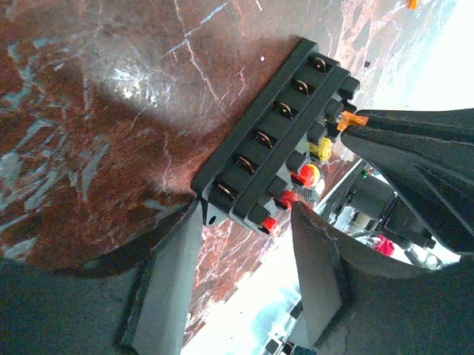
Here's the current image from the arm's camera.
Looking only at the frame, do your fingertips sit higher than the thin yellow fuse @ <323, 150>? no
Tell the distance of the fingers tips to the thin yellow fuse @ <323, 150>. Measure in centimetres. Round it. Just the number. 5
